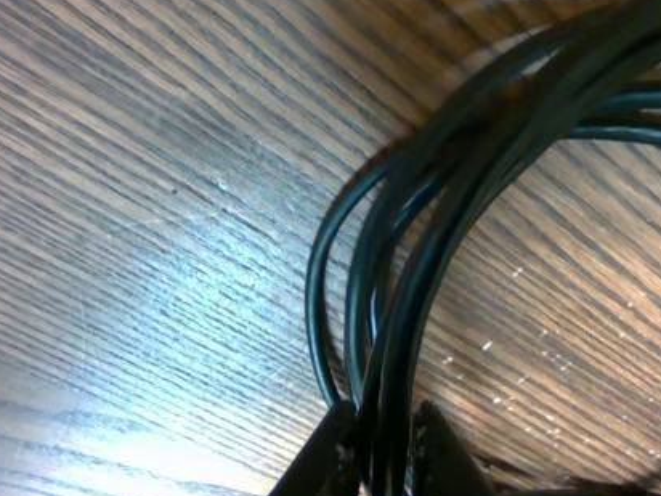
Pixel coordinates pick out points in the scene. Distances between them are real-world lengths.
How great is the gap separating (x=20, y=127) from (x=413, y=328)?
90mm

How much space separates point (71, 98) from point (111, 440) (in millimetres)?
100

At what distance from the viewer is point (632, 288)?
116 mm

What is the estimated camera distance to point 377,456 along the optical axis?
0.291 feet

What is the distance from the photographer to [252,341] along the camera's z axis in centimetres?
13.5

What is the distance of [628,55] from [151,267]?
0.356 feet

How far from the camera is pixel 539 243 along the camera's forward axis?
0.113 meters

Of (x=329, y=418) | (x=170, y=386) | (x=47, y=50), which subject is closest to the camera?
(x=329, y=418)

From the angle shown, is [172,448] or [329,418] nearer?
[329,418]

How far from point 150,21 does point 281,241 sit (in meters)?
0.050

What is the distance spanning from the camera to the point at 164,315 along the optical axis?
13.4 centimetres

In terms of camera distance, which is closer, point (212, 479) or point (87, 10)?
point (87, 10)

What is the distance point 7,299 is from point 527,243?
12.6 cm

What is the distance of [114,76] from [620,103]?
0.318 ft

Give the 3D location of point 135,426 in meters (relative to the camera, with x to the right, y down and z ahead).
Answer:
(-0.055, 0.051, 0.155)

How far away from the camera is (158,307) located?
13.3 centimetres

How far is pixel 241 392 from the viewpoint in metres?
0.145

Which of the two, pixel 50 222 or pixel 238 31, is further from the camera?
pixel 50 222

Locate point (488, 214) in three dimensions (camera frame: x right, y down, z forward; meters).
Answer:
(0.035, -0.007, 0.111)

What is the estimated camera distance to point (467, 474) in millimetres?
65

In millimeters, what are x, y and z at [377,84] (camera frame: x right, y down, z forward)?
(9, -32, 100)

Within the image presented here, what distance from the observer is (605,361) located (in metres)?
0.128

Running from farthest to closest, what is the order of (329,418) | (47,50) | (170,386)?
(170,386)
(47,50)
(329,418)
